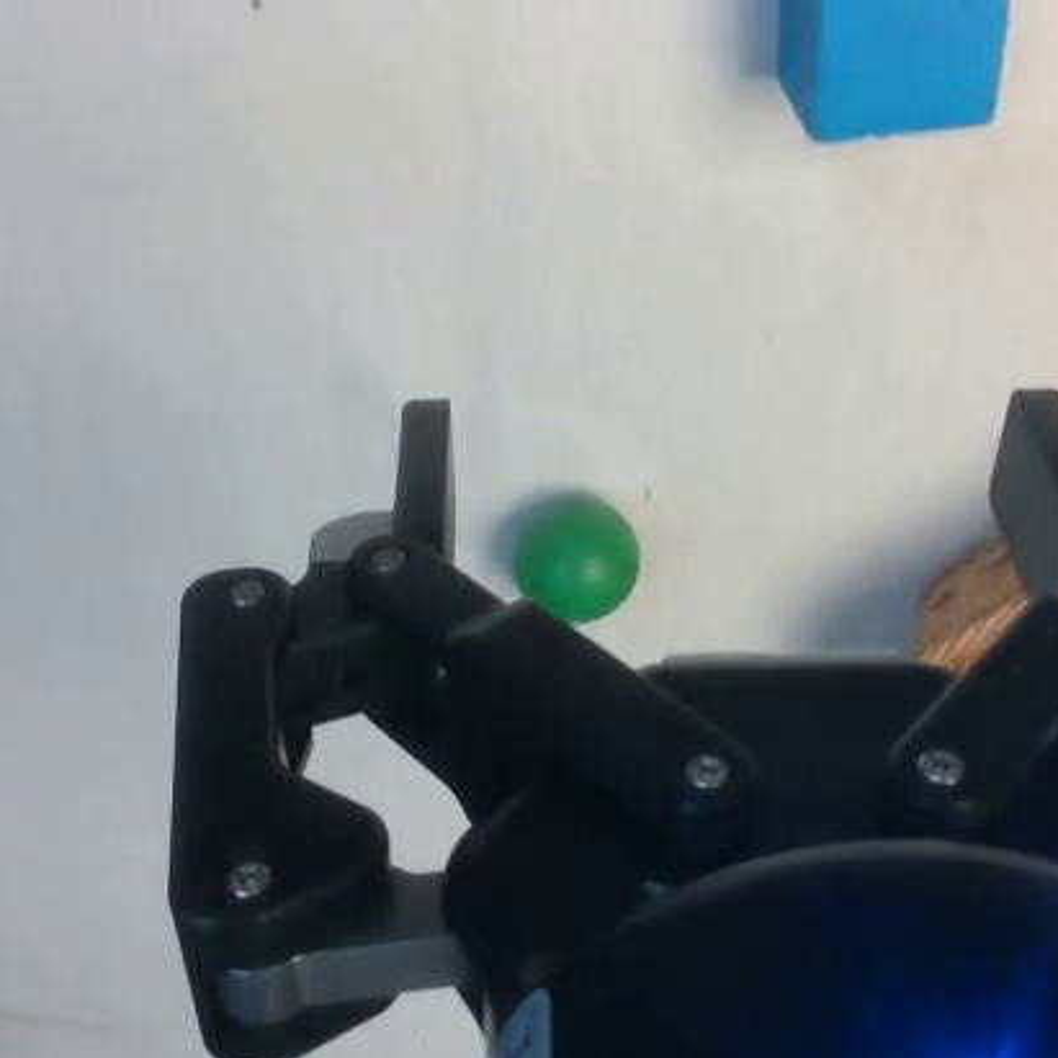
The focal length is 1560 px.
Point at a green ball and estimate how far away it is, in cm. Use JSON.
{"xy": [575, 547], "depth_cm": 52.3}
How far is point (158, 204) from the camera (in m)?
0.47
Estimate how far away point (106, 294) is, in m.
0.49
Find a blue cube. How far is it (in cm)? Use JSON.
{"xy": [868, 65], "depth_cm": 41.1}
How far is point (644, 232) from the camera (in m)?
0.49
